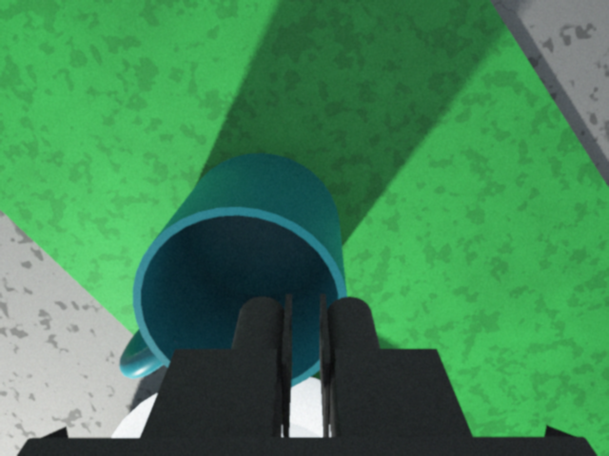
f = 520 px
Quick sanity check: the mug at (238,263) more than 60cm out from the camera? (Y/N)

N

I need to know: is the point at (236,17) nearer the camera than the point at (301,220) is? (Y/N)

N

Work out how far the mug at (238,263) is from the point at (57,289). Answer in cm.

~10.3cm

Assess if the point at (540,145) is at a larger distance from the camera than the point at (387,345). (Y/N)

N

